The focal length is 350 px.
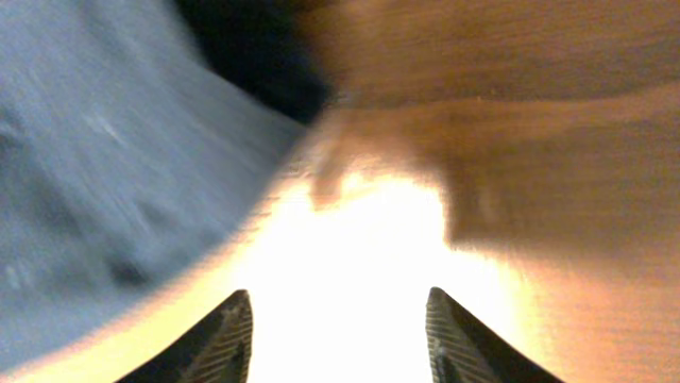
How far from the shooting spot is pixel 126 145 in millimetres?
134

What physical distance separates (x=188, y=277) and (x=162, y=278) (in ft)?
0.049

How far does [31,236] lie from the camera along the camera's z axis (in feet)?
0.549

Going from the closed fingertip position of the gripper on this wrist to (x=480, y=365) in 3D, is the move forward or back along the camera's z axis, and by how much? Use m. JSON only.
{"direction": "back", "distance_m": 0.034}

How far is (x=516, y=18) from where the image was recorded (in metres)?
0.085

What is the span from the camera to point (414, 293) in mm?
120

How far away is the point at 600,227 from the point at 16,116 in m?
0.218

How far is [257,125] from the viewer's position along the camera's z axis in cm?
11.5

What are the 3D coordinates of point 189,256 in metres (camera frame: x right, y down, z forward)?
(-0.062, 0.028, 0.145)

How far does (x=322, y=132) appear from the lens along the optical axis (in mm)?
110

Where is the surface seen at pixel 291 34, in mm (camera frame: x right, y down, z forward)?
(-13, -46, 102)

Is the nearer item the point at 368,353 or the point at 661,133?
the point at 661,133

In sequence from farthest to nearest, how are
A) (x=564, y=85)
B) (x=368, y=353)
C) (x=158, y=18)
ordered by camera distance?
1. (x=368, y=353)
2. (x=158, y=18)
3. (x=564, y=85)

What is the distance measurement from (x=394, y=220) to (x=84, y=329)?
18.3cm

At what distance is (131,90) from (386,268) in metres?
0.112

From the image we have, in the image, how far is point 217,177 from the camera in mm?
127

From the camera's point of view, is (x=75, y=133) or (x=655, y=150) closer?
(x=655, y=150)

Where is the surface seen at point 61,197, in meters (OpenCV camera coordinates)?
(-0.124, 0.003, 0.153)

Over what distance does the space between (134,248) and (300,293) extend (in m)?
0.079

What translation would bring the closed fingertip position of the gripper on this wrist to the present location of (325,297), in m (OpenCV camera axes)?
(-0.004, 0.006, 0.037)

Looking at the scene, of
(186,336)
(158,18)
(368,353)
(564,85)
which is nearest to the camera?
(186,336)

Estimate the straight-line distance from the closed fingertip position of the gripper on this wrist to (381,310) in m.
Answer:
0.037

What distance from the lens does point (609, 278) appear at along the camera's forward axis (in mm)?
100

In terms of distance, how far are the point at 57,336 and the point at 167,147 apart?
0.150 meters

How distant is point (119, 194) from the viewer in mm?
144

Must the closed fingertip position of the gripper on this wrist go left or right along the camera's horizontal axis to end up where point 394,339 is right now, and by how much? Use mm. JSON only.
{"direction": "right", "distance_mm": 22}

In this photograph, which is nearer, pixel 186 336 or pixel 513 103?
pixel 186 336
